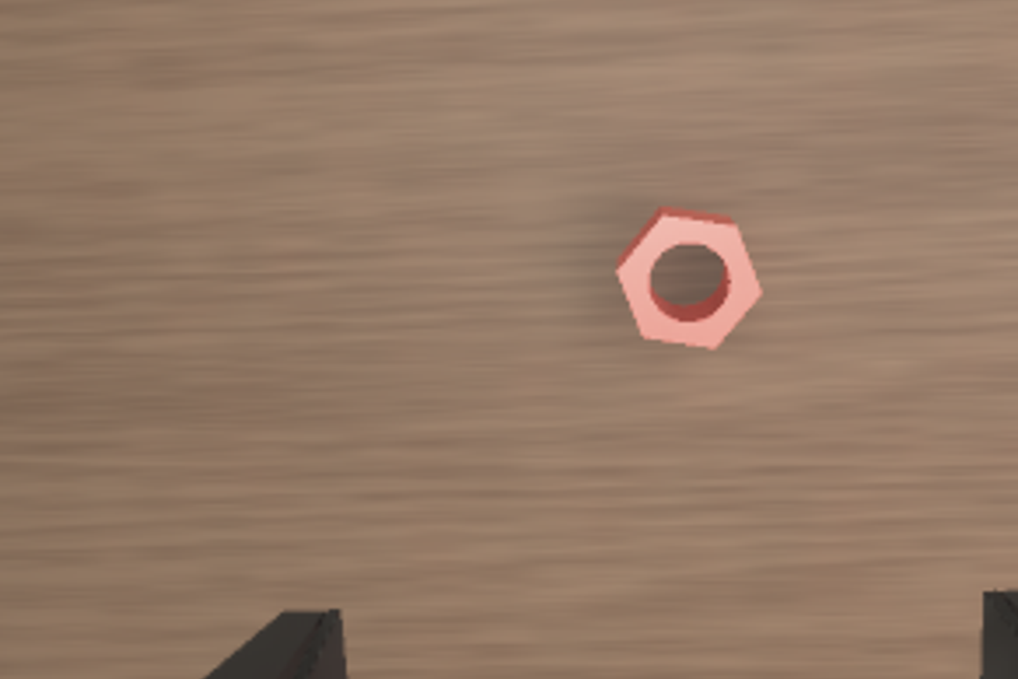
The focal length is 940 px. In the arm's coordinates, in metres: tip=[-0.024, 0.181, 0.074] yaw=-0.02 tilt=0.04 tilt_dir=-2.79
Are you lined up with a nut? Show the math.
Nut: at (687, 316)
Going straight down, the gripper lands at: (646, 410)
Error right in the picture ≈ 0.011 m
Error up in the picture ≈ 0.029 m
Picture right, in the arm's axes = (cos(yaw), sin(yaw)) = (cos(-0.02), sin(-0.02)) = (1.000, -0.020)
Picture up, in the arm's axes = (-sin(yaw), cos(yaw)) = (0.020, 1.000)
Move = error right · picture right + error up · picture up = 0.011 · (1.000, -0.020) + 0.029 · (0.020, 1.000) = (0.012, 0.029) m
Target = tip + move = (-0.024, 0.181) + (0.012, 0.029) = (-0.012, 0.210) m
Length of the move = √(0.012² + 0.029²) = 0.031 m
Lined up (within 0.02 m)? 0.031 ≥ 0.02, so no
